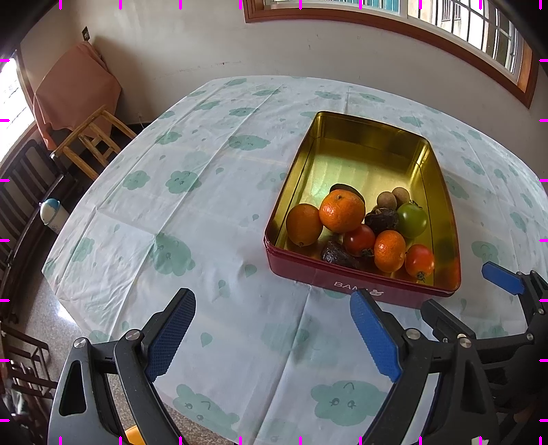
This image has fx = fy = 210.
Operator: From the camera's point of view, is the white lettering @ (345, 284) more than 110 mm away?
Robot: yes
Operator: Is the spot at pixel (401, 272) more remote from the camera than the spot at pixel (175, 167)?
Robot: no
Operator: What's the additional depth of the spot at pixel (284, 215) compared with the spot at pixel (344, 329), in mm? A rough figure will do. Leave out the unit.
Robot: 48
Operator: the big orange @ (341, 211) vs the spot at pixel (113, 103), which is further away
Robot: spot at pixel (113, 103)
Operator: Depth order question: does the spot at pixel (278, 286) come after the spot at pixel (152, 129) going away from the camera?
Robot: no
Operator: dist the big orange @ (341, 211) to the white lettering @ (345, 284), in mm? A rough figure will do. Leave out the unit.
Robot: 60
